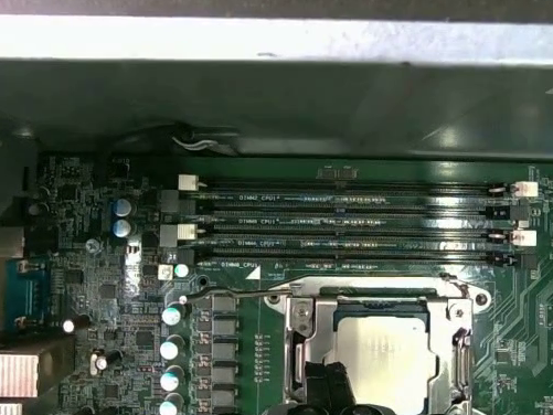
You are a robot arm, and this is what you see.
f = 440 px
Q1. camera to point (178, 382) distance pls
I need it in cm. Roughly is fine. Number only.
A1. 19

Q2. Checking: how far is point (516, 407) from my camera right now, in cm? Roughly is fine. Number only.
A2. 19

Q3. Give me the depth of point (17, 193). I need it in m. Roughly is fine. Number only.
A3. 0.16

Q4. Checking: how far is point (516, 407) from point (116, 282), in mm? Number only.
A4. 191

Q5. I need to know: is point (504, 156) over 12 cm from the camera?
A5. yes

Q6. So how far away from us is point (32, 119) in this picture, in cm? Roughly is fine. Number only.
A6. 15

